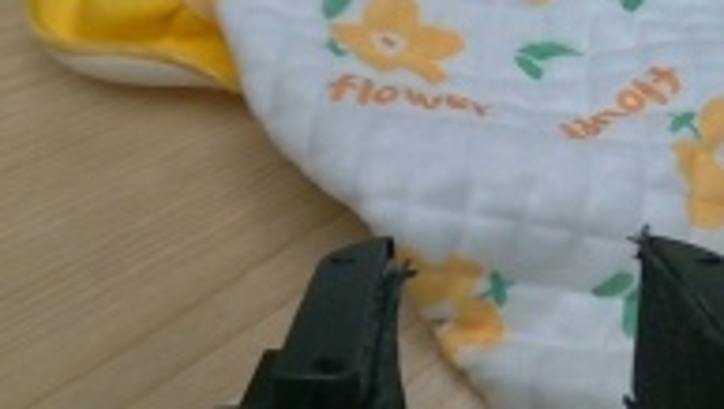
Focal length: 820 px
1. Let me know the depth of the spot at 448,347. [cm] A rough figure will do.
15
2. please estimate depth for the spot at 395,114
[cm] A rough figure will do.
16
3. Which one is closer up, the spot at 275,114 or the spot at 557,362?
spot at 557,362
4. Along the viewing direction, how far away is the spot at 84,358 in cm? A rough figure will do.
16
5. Give me the range from the camera to the spot at 208,91. [cm] A rough figure will do.
20
6. The spot at 448,347 to the spot at 208,91, how far in cm? A rough figure will do.
9
7. How far off is the spot at 474,268 from whoever took this picture in cm? A rough figure will do.
15
